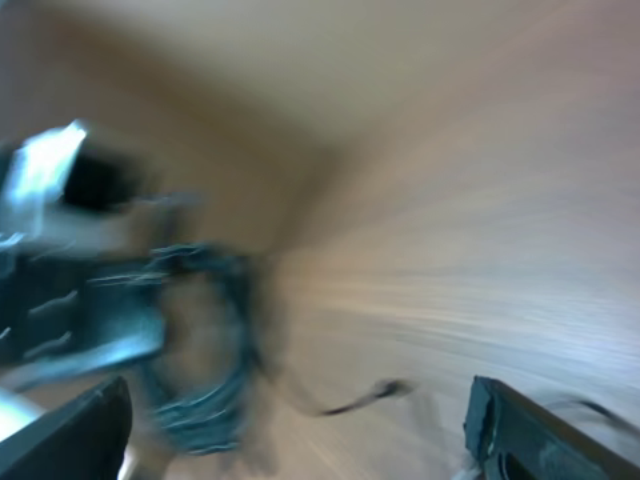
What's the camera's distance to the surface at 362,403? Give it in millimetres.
390
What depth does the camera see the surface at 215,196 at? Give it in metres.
0.926
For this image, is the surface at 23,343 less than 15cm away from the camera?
No.
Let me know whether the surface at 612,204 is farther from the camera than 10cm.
Yes.
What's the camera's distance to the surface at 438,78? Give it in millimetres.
614
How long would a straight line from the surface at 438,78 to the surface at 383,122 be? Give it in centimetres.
13.6
